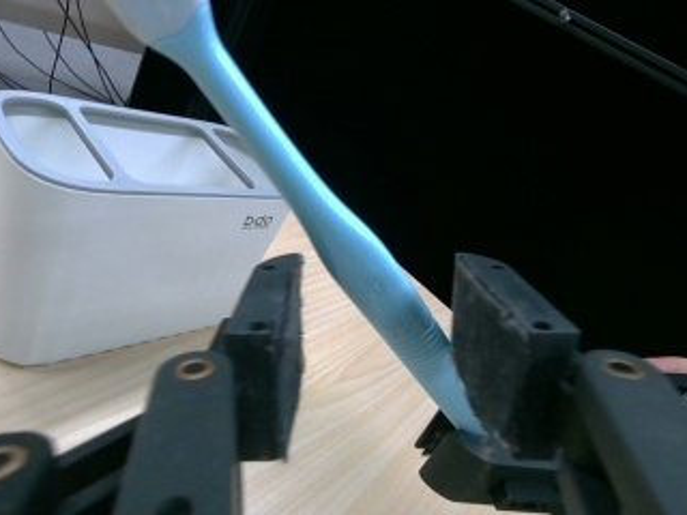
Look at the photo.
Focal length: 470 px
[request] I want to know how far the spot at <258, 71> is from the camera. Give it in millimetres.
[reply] roughly 1212 millimetres
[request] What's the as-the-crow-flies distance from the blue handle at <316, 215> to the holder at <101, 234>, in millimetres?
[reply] roughly 142 millimetres
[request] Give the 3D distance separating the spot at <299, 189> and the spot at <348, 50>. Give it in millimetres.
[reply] roughly 1080 millimetres
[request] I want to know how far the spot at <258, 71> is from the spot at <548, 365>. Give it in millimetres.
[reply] roughly 1270 millimetres
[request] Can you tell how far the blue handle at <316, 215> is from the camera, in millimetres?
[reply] roughly 89 millimetres
